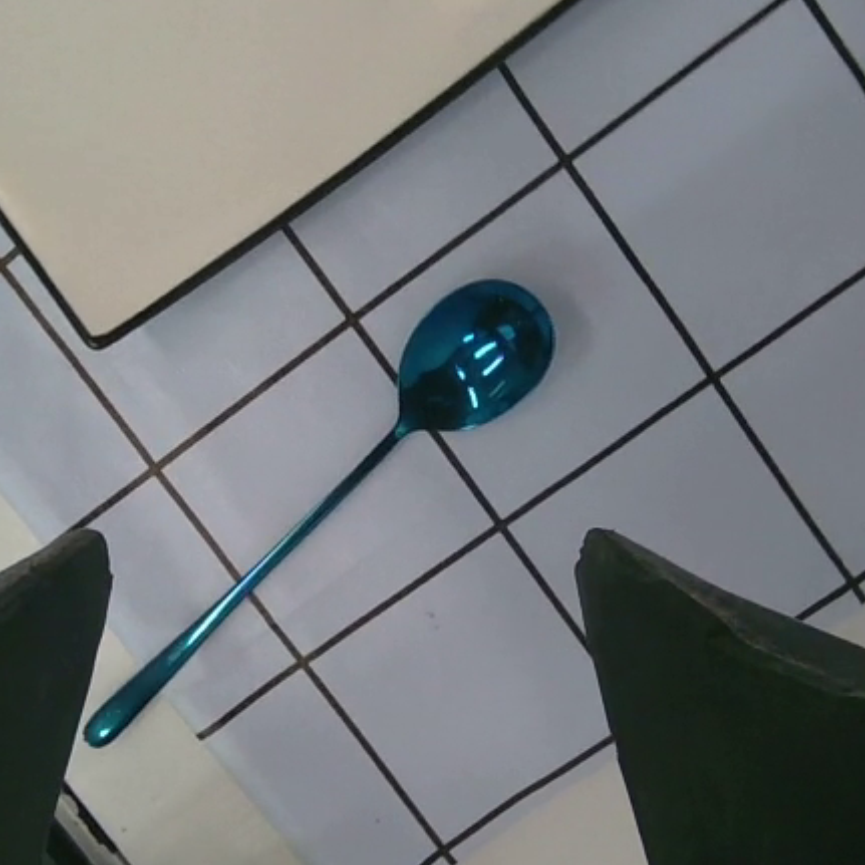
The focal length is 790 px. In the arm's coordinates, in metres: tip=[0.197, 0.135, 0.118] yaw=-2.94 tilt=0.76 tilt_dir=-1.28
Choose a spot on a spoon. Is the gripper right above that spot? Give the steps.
Spoon: at (480, 350)
Where the gripper would land: (370, 463)
Offset right in the picture ≈ 0.033 m
Offset up in the picture ≈ 0.037 m
Picture right, in the arm's axes = (cos(yaw), sin(yaw)) = (cos(-2.94), sin(-2.94)) = (-0.980, -0.200)
Picture up, in the arm's axes = (-sin(yaw), cos(yaw)) = (0.200, -0.980)
Move = offset right × picture right + offset up × picture up = 0.033 × (-0.980, -0.200) + 0.037 × (0.200, -0.980) = (-0.025, -0.043) m
Target = tip + move = (0.197, 0.135) + (-0.025, -0.043) = (0.172, 0.092) m
Length of the move = √((-0.025)² + (-0.043)²) = 0.050 m
Lined up (within 0.02 m)? 0.050 ≥ 0.02, so no
